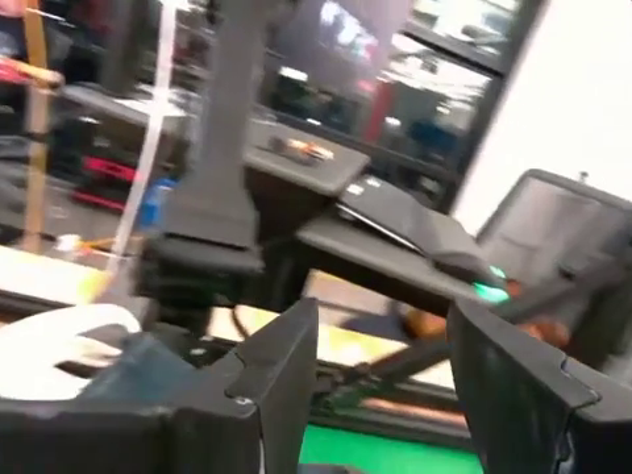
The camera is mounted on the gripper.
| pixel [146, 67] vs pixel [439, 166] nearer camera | Pixel [146, 67]. |
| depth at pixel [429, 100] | 3.1 metres. |
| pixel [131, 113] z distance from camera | 0.7 metres. |
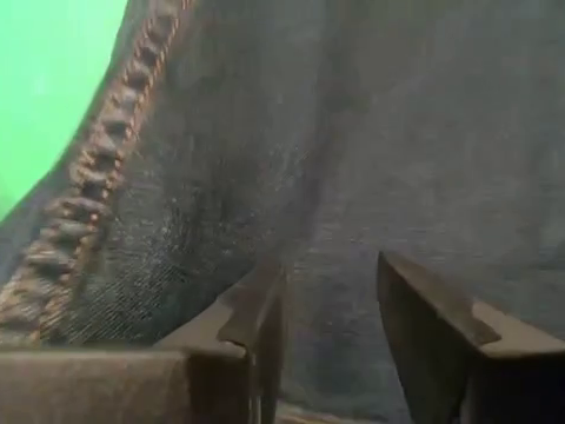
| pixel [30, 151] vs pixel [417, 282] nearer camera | Pixel [417, 282]. |
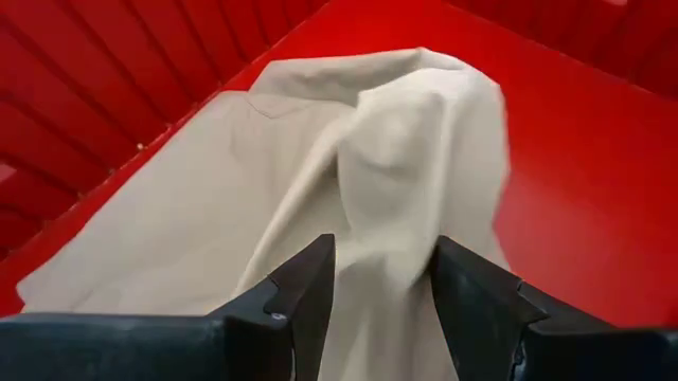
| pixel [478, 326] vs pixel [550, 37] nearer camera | Pixel [478, 326]. |
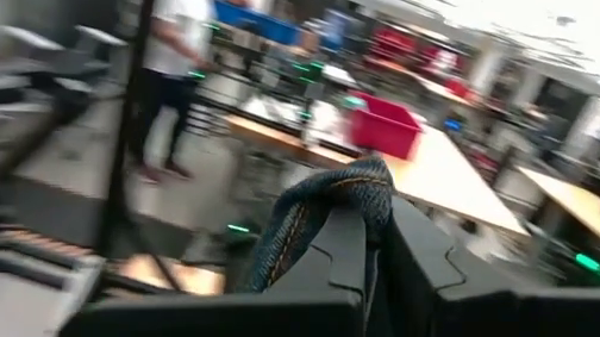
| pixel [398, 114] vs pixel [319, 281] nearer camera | Pixel [319, 281]. |
